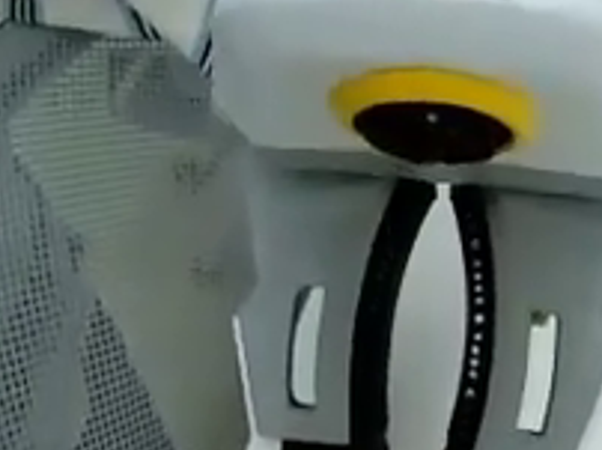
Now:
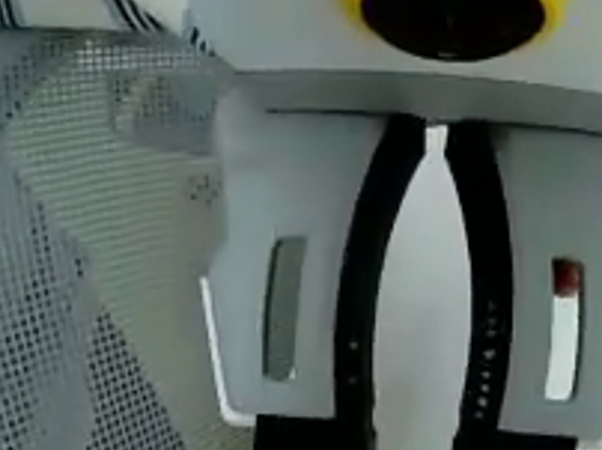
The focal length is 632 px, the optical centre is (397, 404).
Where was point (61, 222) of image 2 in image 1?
[68, 216]
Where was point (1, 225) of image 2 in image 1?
[11, 216]
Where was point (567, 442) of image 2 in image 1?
out of view
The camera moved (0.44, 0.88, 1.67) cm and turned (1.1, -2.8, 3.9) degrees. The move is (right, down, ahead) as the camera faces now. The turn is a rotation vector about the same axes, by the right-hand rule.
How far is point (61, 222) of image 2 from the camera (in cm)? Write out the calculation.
In image 1: (68, 216)
Lens distortion: too large to triangulate
Estimated depth ≈ 21.9 cm
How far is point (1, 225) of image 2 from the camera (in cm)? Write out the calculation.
In image 1: (11, 216)
Lens distortion: too large to triangulate
Estimated depth ≈ 19.7 cm
